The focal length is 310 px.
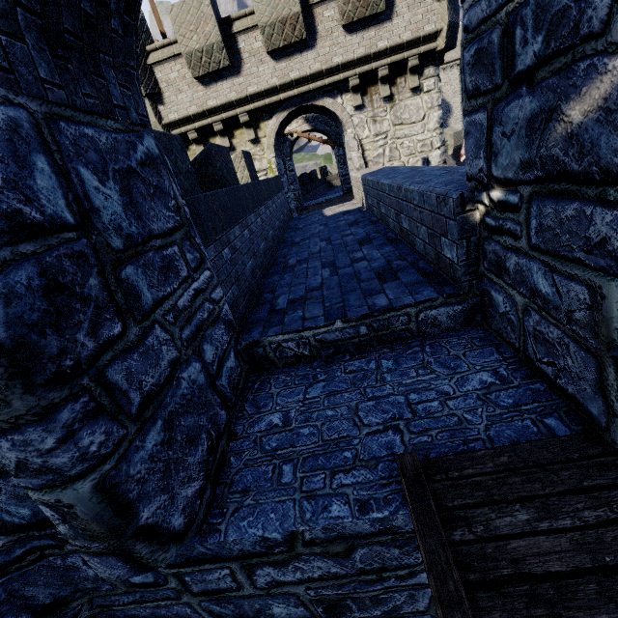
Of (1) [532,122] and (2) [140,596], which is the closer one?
(1) [532,122]

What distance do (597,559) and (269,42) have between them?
12941mm

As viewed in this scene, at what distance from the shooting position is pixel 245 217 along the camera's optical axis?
552cm

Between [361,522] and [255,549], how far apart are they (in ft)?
2.61

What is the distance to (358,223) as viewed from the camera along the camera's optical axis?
26.9 feet

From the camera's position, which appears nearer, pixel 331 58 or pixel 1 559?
pixel 1 559

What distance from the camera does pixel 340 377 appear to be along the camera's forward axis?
3361 millimetres

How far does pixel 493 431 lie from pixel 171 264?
9.47 ft

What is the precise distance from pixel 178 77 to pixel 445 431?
13.1m

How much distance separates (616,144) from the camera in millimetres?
1468

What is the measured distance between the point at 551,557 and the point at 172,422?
232 cm

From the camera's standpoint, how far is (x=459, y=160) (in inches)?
1953

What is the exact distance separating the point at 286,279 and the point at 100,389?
3.99 metres

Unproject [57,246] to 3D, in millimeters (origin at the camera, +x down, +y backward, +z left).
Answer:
(-321, -1591, 1295)

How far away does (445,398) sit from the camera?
2717 millimetres

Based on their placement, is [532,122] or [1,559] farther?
[1,559]

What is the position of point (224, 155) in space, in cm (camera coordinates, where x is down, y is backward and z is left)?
(-366, -739, 202)

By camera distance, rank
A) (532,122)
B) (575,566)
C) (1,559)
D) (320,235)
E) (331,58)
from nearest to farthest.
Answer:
(575,566) < (532,122) < (1,559) < (320,235) < (331,58)

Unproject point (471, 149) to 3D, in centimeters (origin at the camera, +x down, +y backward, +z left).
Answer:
(-145, -280, -148)

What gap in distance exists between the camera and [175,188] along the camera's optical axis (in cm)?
303

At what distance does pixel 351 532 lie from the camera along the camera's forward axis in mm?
2074

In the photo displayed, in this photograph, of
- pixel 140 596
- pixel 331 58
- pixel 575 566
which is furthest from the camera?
pixel 331 58

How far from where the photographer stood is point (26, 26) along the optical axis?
167cm
